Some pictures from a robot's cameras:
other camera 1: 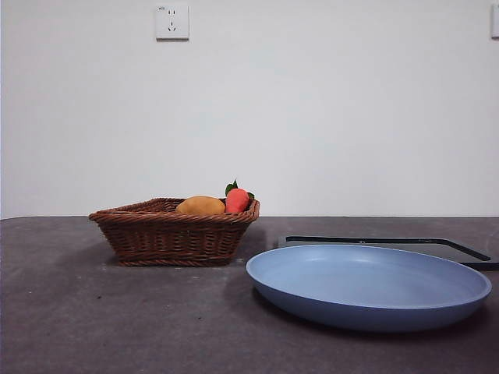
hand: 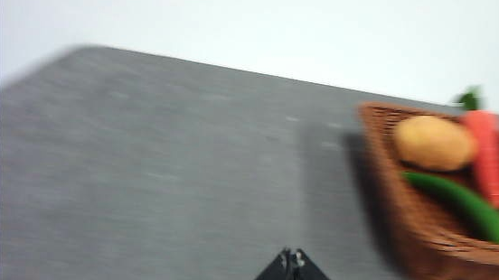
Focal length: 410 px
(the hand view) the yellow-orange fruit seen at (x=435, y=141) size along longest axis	10 cm.
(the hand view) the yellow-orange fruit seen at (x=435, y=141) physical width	6 cm.
